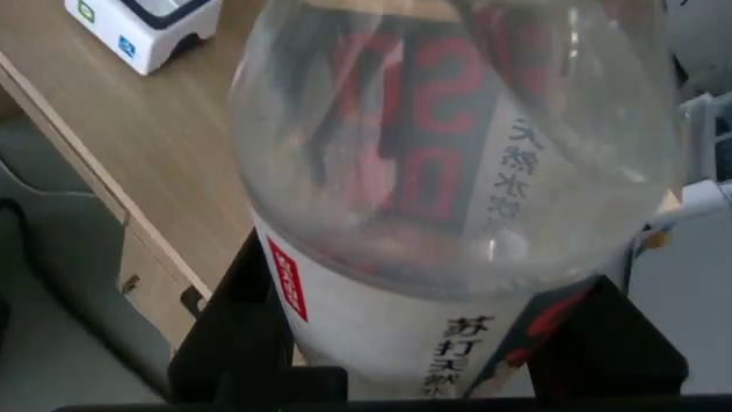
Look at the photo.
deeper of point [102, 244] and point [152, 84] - point [102, 244]
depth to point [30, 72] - 338 mm
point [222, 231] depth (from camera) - 394 mm
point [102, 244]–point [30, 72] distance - 674 mm
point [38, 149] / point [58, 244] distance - 237 mm
